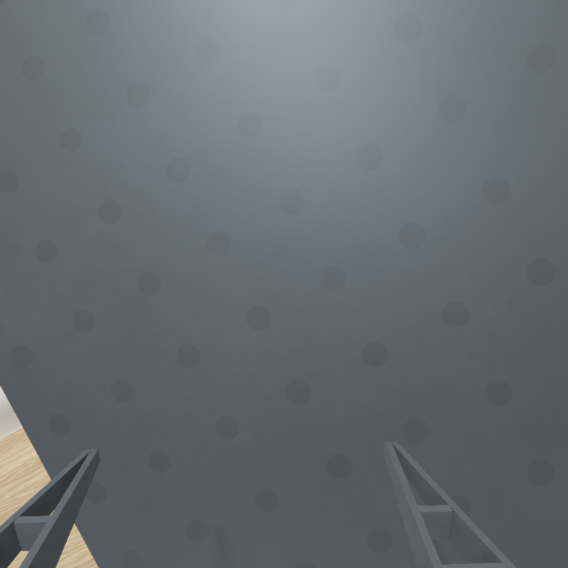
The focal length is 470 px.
lateral delta fingertips to point 53,75
Answer: Left: 91 millimetres.
depth from camera for point 80,151
Answer: 214 millimetres.
Point 80,151 - right of the hand or not? Return a boolean.
Answer: False
Could you estimate how far point 324,344 is from the camera?
Answer: 204 millimetres.
Question for the scene: gripper goes 200 millimetres ahead in its facing direction — is point 53,75 still beyond it? Return a boolean.
Answer: False
Is point 324,344 left or right of the gripper, and by how much?
Answer: Right: 31 millimetres.
